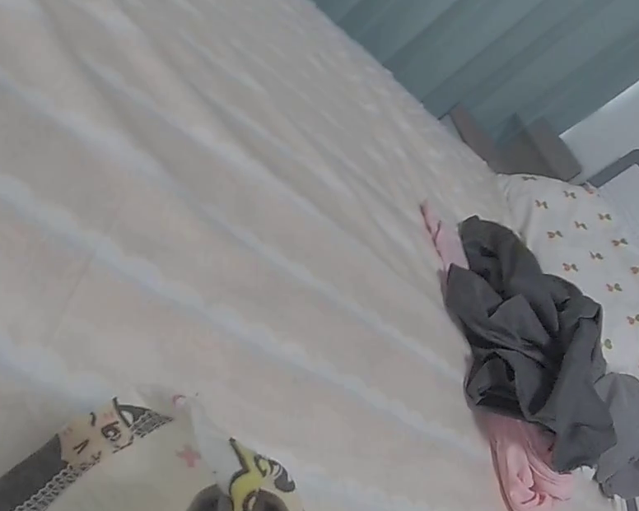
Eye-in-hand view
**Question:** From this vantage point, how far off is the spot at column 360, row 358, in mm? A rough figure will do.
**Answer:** 342 mm

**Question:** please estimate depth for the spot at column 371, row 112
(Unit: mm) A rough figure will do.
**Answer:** 735 mm

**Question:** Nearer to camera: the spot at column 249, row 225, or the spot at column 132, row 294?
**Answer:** the spot at column 132, row 294

